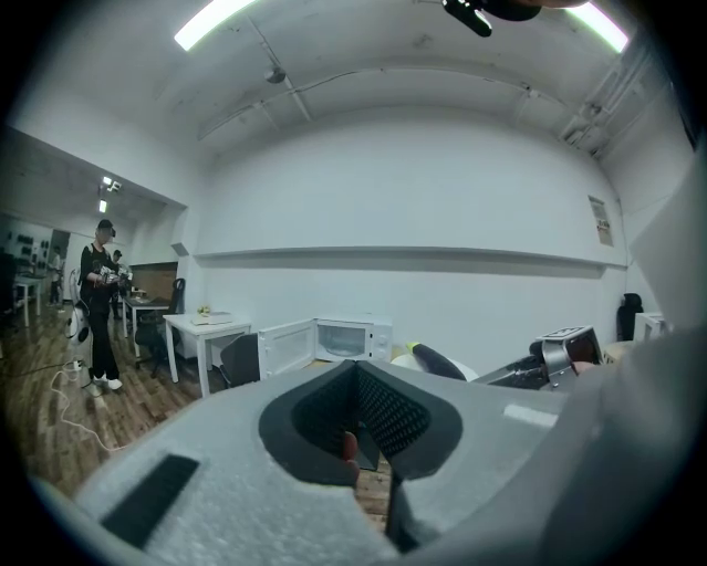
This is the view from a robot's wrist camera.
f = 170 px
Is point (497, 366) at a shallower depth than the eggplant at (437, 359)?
No.

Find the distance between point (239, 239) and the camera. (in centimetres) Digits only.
147

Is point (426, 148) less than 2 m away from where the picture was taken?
Yes.

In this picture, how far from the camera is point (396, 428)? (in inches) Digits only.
3

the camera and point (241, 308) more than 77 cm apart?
Yes.

